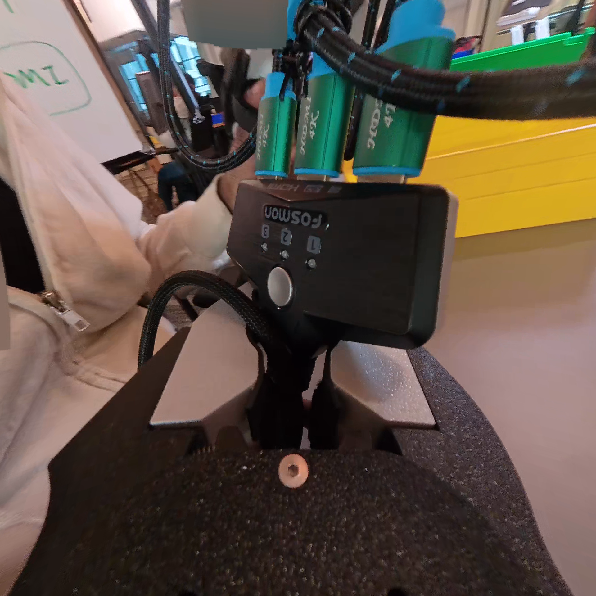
Taking pixel <587, 307> as the closer one, how much farther is pixel <83, 21>, in centimetres? A rough figure will do.
22 cm

Estimate how far from the lens pixel <318, 122> is. (Unit: centimetres) A rough figure will do.
8 cm

Between pixel <422, 384> and pixel <83, 21>, what's the distance, in centimetres? A rough figure will do.
72 cm

i need the depth for pixel <10, 461>
(Unit: centimetres) A rough figure will do.
14 cm

